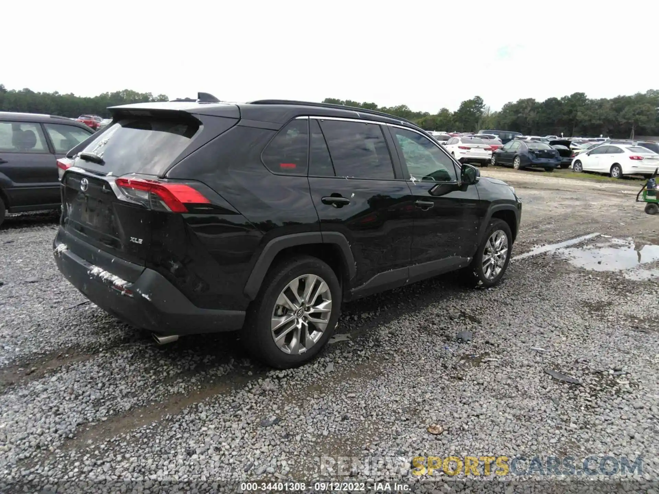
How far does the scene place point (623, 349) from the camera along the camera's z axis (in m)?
3.97

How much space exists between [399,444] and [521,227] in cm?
743

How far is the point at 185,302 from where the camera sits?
281 centimetres

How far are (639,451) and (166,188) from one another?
3095 millimetres

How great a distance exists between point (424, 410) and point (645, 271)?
509 cm

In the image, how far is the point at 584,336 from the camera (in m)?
4.22

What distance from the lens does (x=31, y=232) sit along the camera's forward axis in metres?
7.07

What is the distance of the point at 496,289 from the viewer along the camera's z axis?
215 inches

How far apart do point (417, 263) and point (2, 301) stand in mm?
3839

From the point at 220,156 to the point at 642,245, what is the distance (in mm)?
7850

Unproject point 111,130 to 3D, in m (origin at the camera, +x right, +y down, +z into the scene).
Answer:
(-1.61, -0.86, 3.47)

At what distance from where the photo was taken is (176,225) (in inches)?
105

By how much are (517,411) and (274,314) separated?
171 cm

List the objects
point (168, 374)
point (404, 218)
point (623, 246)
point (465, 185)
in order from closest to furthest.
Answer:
point (168, 374)
point (404, 218)
point (465, 185)
point (623, 246)

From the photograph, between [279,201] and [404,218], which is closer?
[279,201]

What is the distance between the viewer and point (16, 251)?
5961 mm

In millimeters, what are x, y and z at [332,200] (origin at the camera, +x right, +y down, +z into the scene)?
(21, -338, 3402)

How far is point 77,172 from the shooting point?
129 inches

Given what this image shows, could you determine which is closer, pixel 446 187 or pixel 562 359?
pixel 562 359

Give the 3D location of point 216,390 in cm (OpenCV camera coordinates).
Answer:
(-75, 95, 309)

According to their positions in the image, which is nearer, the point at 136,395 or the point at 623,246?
the point at 136,395

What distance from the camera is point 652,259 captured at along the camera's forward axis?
23.1 feet

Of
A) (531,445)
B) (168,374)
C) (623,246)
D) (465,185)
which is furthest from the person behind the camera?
(623,246)
